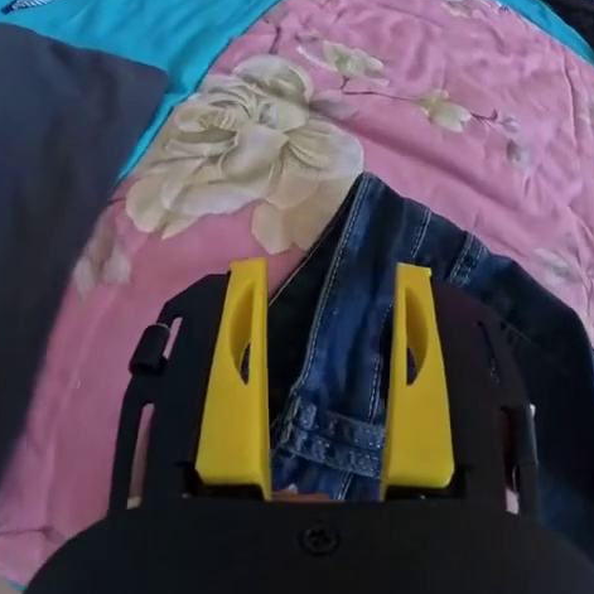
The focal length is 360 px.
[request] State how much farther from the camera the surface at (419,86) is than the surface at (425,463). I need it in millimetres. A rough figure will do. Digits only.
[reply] 200
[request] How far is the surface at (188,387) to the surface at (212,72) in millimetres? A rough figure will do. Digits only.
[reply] 254
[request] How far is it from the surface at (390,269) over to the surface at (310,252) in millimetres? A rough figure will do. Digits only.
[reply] 43
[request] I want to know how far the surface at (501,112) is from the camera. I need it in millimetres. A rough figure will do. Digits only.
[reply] 270
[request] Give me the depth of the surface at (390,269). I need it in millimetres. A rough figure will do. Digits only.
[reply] 181
